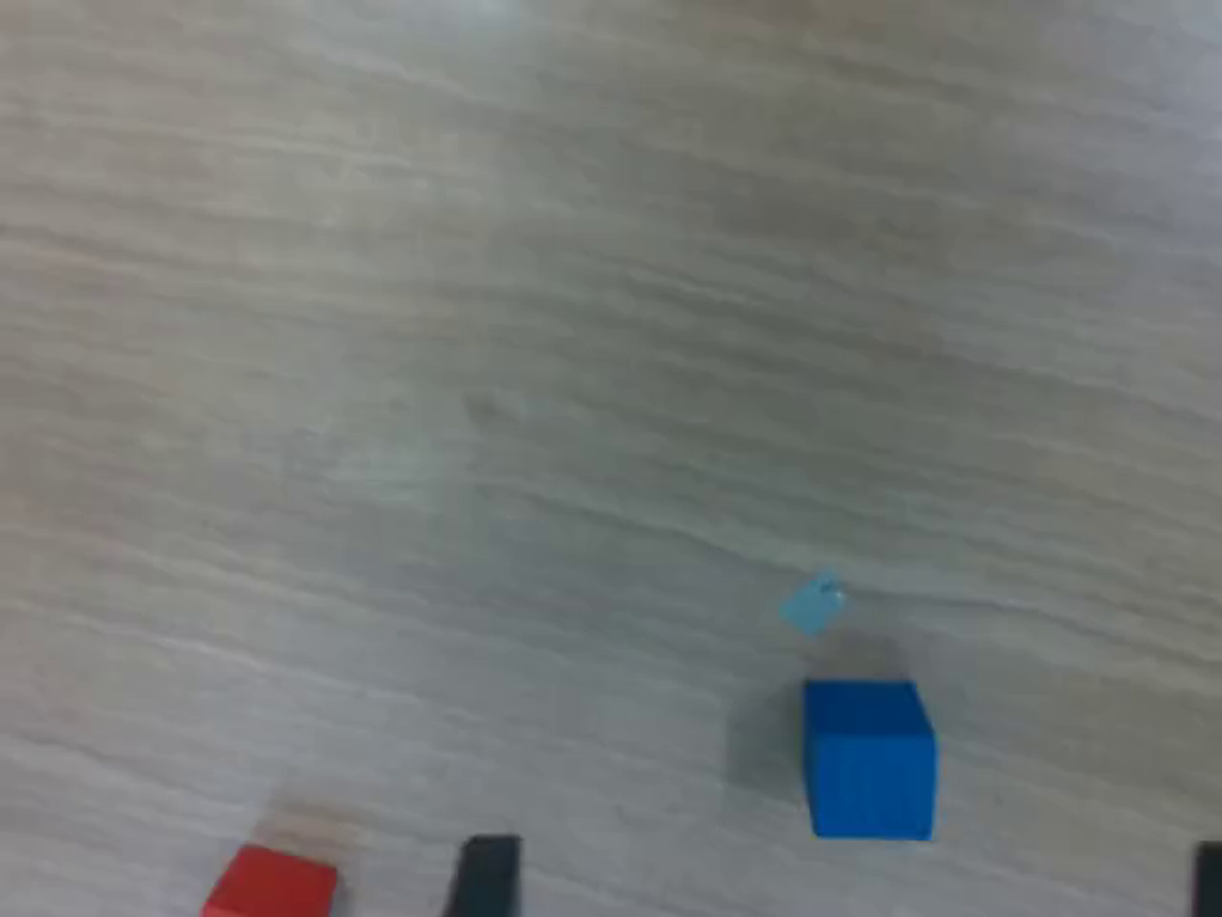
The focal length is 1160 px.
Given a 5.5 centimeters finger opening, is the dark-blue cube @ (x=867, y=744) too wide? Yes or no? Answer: No
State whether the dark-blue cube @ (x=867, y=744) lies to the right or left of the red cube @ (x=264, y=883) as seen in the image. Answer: right
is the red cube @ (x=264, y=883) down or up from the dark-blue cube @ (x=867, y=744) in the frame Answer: down
